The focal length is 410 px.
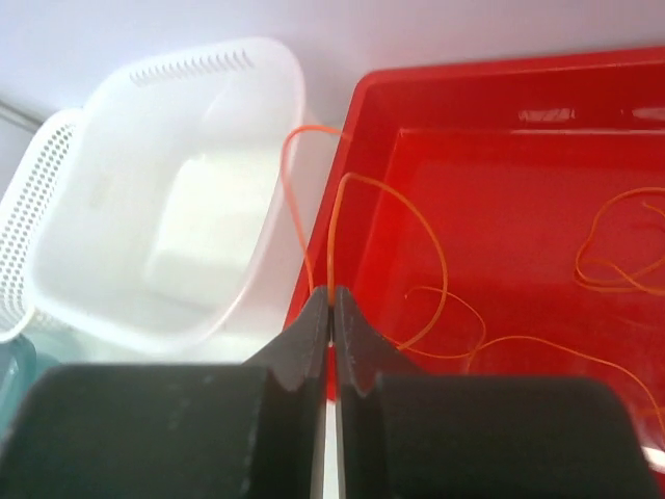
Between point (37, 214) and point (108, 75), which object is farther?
point (37, 214)

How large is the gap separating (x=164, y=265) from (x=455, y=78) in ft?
1.430

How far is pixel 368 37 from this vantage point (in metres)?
0.344

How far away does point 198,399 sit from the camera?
33mm

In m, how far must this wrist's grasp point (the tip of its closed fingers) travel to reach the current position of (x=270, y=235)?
0.163

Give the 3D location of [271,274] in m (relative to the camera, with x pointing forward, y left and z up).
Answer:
(0.314, 0.053, -0.018)

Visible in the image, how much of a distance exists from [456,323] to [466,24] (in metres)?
0.240

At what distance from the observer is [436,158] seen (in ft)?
1.366

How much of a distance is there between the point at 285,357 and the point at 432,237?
32.4 centimetres

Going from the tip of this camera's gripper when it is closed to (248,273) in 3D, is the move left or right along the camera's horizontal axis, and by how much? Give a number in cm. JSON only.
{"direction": "left", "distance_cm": 6.5}

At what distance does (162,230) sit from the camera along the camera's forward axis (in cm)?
57.8

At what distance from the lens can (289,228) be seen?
0.323 meters

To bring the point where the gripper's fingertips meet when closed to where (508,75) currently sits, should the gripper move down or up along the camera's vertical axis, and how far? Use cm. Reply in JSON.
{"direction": "up", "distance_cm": 15.8}

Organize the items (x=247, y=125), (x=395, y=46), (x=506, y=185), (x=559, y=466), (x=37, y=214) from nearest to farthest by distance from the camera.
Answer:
(x=559, y=466), (x=395, y=46), (x=506, y=185), (x=247, y=125), (x=37, y=214)

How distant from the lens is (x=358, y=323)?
4.24 inches

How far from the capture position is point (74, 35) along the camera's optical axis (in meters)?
0.441

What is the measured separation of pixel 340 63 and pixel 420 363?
28.4cm

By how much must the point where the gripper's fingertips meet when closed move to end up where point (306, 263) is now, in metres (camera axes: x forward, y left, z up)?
(0.202, 0.028, 0.008)

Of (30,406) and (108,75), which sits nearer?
(30,406)

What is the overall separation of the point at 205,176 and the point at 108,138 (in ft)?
0.418

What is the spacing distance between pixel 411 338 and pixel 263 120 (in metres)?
0.283

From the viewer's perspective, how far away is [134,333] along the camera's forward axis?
1.114 ft

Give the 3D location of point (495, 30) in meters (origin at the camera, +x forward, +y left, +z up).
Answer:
(0.307, -0.116, 0.167)

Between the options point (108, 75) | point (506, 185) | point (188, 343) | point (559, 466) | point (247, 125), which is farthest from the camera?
point (108, 75)

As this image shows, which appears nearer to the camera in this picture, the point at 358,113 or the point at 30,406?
the point at 30,406

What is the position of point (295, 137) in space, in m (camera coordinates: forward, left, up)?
(0.317, 0.035, 0.089)

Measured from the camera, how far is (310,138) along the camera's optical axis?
334 millimetres
